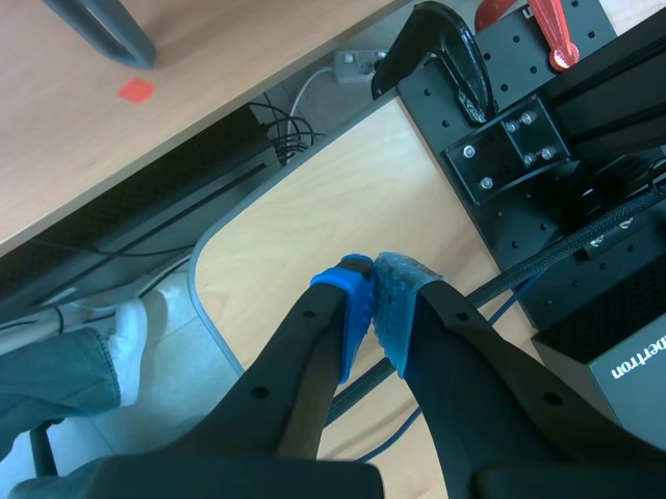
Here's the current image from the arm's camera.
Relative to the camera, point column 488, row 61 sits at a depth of 34.2 cm.
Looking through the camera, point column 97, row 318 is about 99.6 cm away.
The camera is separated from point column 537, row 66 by 34.4 cm.
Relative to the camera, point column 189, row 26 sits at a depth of 34.1 cm.
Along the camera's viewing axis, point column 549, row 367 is 35.2 cm out.
